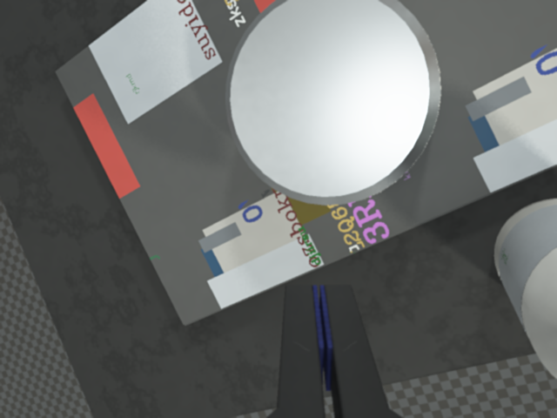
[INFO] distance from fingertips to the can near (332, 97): 8 centimeters
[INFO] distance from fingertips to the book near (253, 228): 9 centimeters
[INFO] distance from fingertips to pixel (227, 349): 13 centimeters
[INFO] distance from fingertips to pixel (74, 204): 19 centimeters
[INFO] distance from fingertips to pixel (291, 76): 9 centimeters
